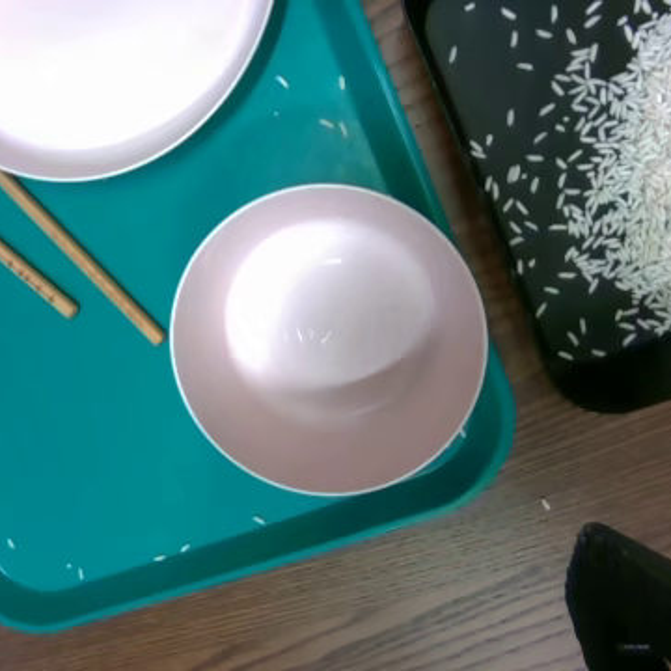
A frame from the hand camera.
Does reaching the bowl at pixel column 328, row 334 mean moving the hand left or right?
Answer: Right
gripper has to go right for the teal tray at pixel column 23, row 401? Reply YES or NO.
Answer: NO
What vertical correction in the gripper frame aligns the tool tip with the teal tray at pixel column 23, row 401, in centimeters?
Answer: 9.1 cm down
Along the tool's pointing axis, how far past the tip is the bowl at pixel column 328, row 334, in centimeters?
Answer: 17.8 cm
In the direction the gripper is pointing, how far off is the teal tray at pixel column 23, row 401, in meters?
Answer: 0.197 m
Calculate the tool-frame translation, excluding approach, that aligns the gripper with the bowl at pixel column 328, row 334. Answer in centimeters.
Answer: 2.3 cm right; 4.3 cm down
